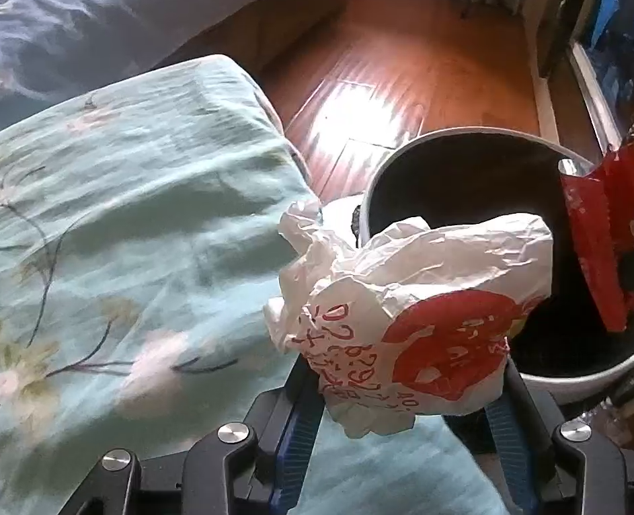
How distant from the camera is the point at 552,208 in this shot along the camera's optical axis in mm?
285

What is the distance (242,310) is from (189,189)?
0.254 ft

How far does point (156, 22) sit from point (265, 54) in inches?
21.94

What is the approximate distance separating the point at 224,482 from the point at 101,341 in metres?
0.122

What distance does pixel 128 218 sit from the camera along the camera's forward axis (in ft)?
0.657

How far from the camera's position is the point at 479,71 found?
1297mm

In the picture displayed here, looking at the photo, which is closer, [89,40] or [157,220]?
[157,220]

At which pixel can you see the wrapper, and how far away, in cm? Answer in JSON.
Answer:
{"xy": [620, 231], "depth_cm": 13.4}

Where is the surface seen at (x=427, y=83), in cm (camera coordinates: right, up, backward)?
(33.7, 56.2, -122.3)

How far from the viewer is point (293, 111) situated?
1.101 m

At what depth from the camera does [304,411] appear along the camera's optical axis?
92mm

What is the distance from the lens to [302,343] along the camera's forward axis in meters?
0.096

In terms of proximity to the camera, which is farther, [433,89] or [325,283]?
[433,89]

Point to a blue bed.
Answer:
(62, 4)

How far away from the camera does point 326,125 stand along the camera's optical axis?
1065mm

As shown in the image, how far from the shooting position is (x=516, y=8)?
1766 millimetres

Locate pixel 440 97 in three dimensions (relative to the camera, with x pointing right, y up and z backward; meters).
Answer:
(0.365, 0.494, -1.172)

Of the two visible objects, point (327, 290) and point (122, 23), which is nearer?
point (327, 290)

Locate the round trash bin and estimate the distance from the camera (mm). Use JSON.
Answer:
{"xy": [391, 185], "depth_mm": 254}

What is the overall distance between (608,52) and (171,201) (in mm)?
899

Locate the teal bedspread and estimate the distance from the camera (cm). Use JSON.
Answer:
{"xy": [95, 225], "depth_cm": 19.9}
